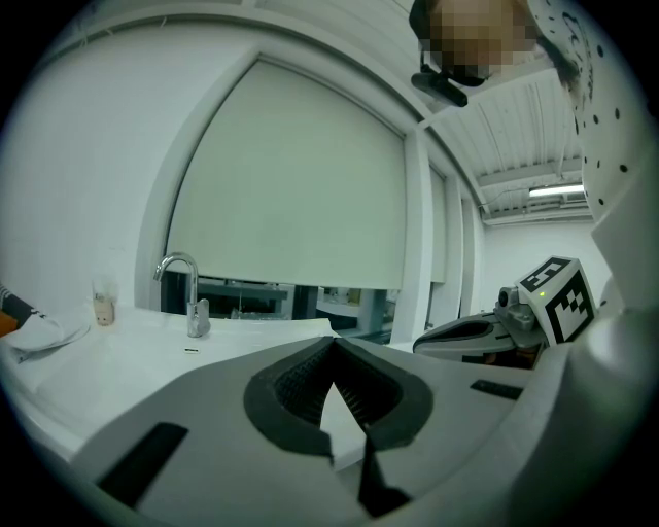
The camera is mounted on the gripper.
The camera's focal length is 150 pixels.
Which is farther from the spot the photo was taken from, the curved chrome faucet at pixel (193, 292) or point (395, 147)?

Farther: point (395, 147)

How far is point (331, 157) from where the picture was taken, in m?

About 0.901 meters.

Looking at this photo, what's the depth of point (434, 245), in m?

1.581 meters, roughly.

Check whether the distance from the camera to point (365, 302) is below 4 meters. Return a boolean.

True

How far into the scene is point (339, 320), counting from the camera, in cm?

154.5 centimeters from the camera.

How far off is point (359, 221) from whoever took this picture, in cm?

Roughly 101.4 centimeters.

